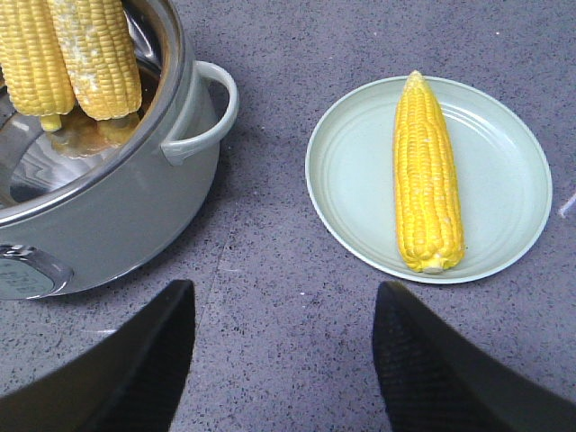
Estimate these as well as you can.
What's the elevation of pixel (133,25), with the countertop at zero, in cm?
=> 10.7 cm
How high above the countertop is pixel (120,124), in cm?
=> 5.6 cm
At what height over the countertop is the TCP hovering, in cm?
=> 22.8 cm
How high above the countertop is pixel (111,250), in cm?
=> 7.1 cm
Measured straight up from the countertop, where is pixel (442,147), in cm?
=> 5.2 cm
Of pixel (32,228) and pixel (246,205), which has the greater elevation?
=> pixel (32,228)
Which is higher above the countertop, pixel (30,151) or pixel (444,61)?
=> pixel (30,151)
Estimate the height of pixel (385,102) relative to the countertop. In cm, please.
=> 1.8 cm
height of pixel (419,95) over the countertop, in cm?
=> 4.9 cm
